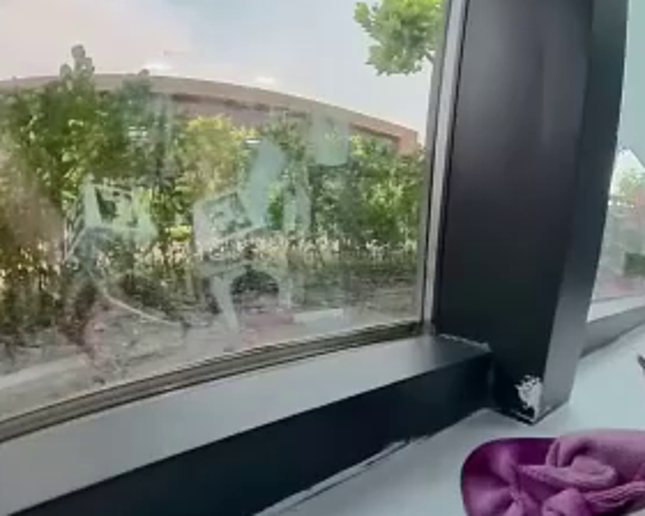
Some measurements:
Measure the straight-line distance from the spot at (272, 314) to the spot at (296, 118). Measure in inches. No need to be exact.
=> 5
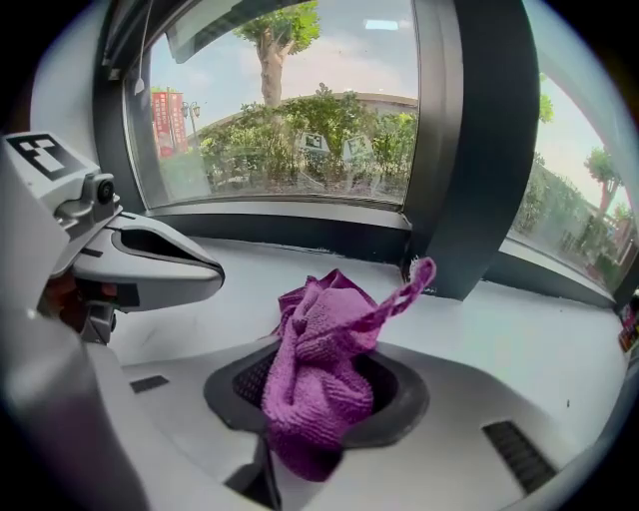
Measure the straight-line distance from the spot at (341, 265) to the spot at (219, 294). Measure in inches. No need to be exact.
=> 6
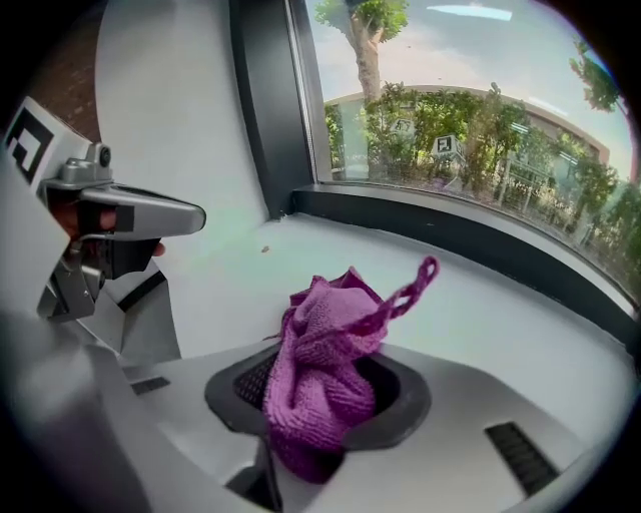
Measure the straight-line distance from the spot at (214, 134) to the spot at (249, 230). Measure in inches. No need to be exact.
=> 8
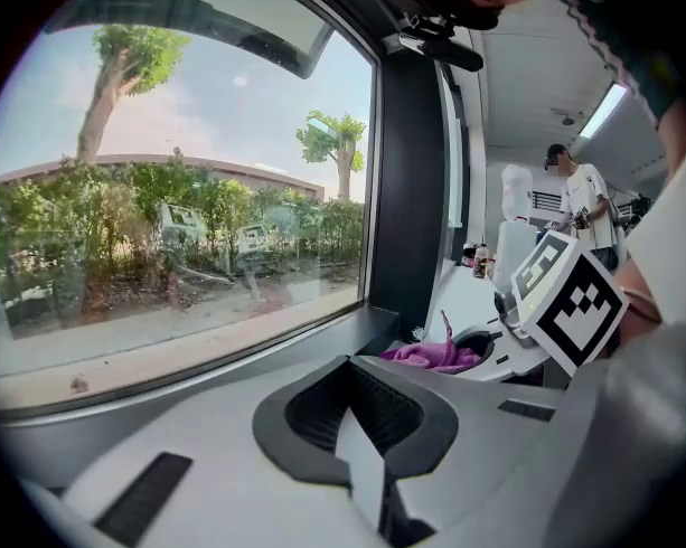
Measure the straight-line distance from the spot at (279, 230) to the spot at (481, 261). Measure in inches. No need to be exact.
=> 48
